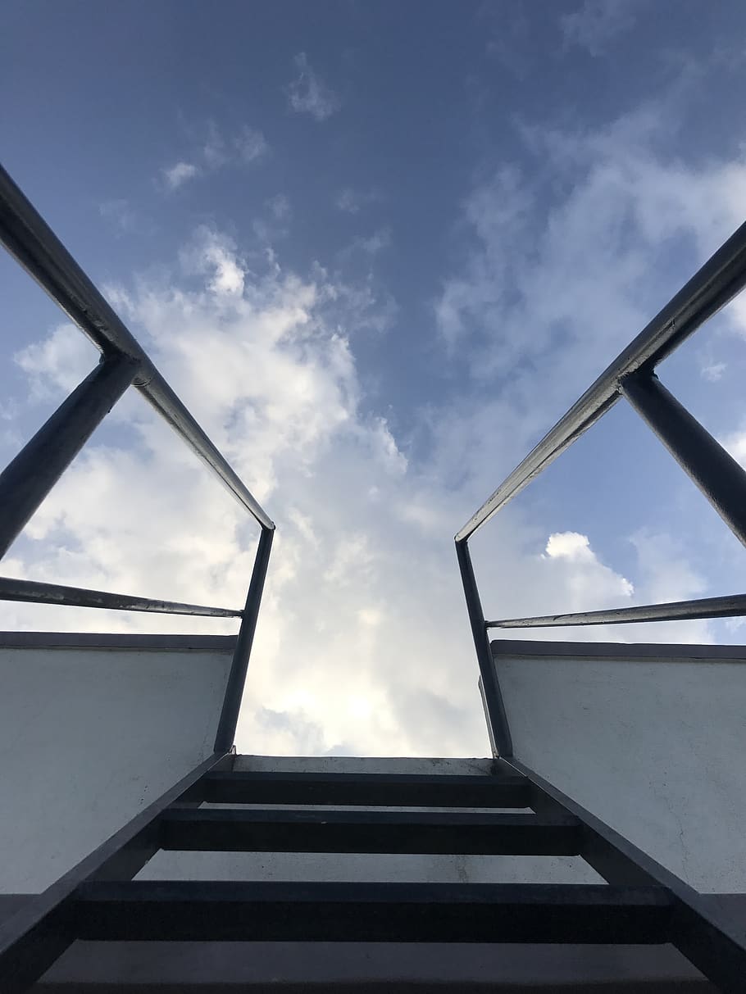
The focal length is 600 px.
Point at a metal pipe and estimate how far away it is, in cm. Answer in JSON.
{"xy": [243, 647], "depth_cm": 175.7}
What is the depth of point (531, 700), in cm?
181.1
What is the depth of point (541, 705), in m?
1.803
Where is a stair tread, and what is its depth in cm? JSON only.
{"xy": [373, 910], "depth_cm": 86.5}
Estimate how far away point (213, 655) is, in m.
1.840
